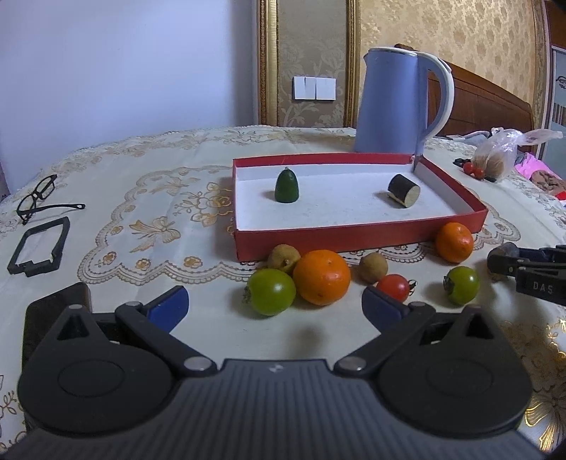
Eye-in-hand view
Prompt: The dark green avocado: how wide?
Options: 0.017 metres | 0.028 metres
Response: 0.028 metres

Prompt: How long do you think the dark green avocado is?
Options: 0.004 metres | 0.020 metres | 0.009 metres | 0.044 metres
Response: 0.044 metres

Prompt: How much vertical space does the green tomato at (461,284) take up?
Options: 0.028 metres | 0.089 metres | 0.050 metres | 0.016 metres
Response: 0.028 metres

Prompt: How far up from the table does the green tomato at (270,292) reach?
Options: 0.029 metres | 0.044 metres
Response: 0.029 metres

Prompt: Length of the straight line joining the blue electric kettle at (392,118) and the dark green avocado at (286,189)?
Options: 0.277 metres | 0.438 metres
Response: 0.277 metres

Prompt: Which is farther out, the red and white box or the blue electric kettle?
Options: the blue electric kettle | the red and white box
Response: the blue electric kettle

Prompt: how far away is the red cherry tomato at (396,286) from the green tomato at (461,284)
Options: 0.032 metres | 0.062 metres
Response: 0.062 metres

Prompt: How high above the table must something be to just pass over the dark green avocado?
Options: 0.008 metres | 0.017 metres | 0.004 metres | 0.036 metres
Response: 0.036 metres

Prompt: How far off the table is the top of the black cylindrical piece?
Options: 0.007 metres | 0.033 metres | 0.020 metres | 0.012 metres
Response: 0.033 metres

